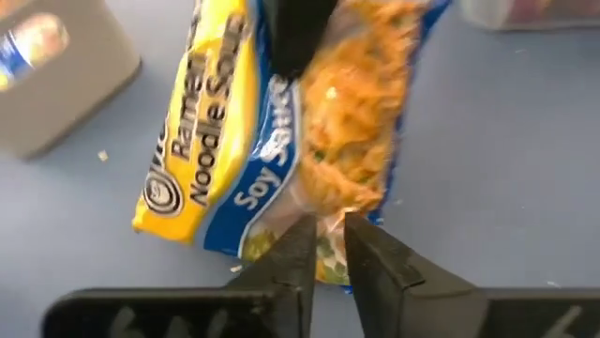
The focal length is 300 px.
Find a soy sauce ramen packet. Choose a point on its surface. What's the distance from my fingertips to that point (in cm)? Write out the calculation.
Where the fingertips would meet: at (330, 225), depth ≈ 11.0 cm
Soy sauce ramen packet: at (276, 151), depth ≈ 11.0 cm
Ahead = object depth - fingertip depth = 11.0 - 11.0 = 0.0 cm
Right of the fingertips ≈ -2.0 cm
Down from the fingertips ≈ -2.6 cm
Straight-line distance = √(ahead² + right² + down²) = √(0.0² + (-2.0)² + (-2.6)²) = 3.3 cm
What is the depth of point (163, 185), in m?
0.119
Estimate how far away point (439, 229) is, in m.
0.149
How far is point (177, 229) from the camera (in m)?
0.124
